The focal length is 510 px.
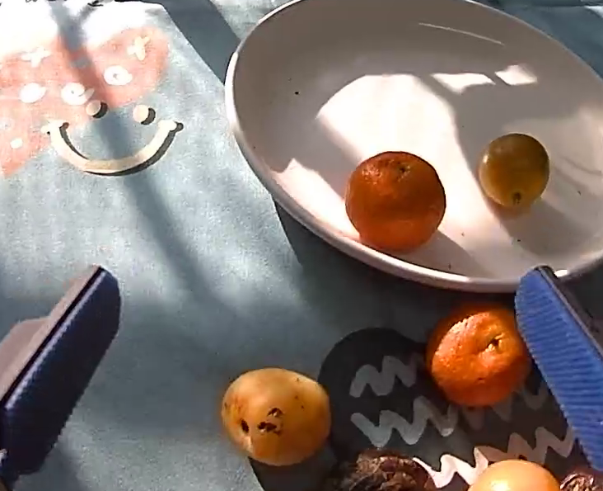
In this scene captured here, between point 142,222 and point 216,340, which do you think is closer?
point 216,340

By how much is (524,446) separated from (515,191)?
0.128 m

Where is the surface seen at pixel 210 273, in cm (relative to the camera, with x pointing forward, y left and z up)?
(23.3, 4.2, -1.4)

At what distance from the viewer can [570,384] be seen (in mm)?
88

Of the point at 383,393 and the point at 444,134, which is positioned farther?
the point at 444,134

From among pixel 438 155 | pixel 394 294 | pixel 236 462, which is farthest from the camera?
pixel 438 155

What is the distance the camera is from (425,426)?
203mm

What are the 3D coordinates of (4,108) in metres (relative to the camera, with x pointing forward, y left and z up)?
(0.266, 0.185, 0.074)

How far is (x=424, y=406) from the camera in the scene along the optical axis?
0.676 feet

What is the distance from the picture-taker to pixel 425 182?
21.9cm

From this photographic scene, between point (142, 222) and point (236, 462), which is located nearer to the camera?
point (236, 462)

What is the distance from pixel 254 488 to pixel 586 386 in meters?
0.140

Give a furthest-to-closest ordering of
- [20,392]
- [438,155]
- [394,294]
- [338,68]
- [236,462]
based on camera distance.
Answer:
[338,68] → [438,155] → [394,294] → [236,462] → [20,392]

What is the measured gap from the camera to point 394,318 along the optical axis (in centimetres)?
22.8

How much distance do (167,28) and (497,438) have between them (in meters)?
0.327

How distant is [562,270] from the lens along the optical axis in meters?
0.209

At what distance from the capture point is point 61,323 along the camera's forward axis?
0.090 meters

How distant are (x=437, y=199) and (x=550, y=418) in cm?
11.8

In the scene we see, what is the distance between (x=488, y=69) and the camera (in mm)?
338

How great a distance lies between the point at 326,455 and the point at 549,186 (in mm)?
198

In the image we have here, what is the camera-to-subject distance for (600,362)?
7.8cm

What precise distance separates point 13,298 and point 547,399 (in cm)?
24.8

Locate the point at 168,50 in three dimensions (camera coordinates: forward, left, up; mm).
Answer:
(317, 92, 129)
